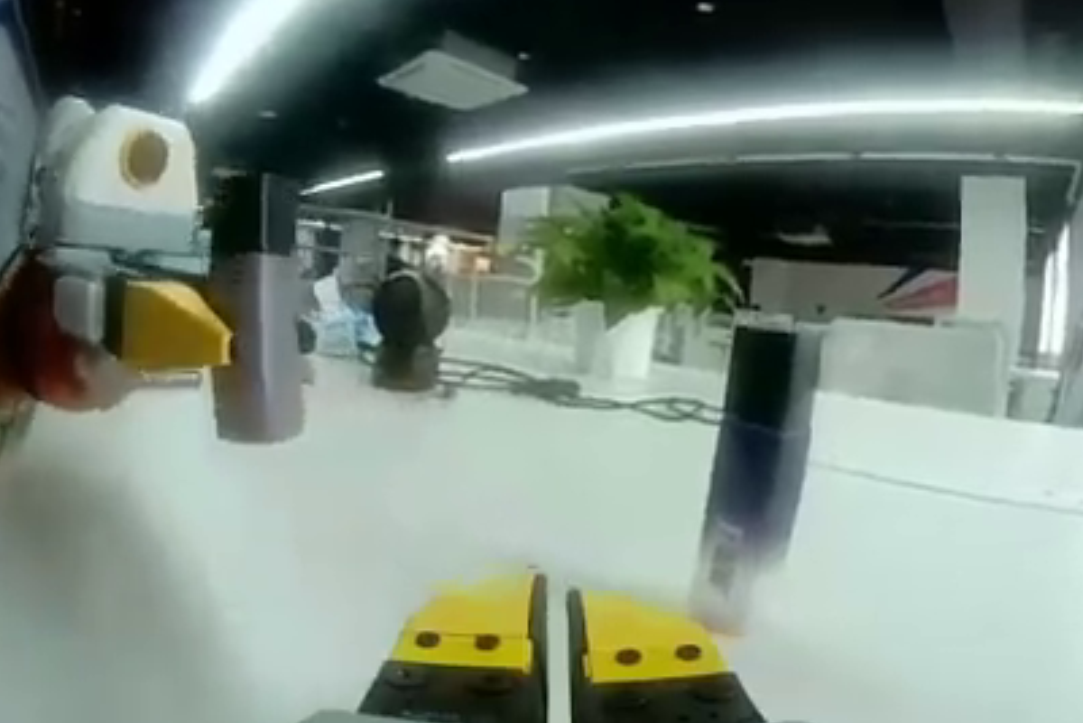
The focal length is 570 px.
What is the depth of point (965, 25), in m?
2.50
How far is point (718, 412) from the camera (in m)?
0.70
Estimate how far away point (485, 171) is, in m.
5.17
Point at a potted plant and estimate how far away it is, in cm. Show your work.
Location: (618, 261)
Opposite edges: (578, 305), (703, 236)
Span in the image = sqrt((703 - 578)^2 + (305 - 236)^2) = 143 px
True span: about 24.9 cm
Distance from the camera = focal length * true span / span in the image = 570 * 24.9 / 143 = 99.3 cm
